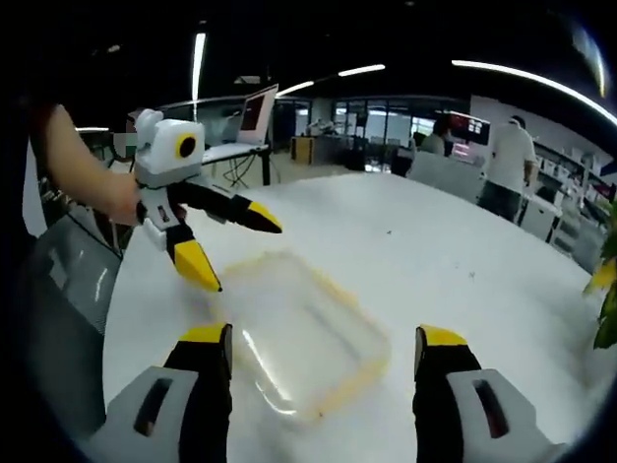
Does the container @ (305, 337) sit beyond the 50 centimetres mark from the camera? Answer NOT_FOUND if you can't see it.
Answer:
no
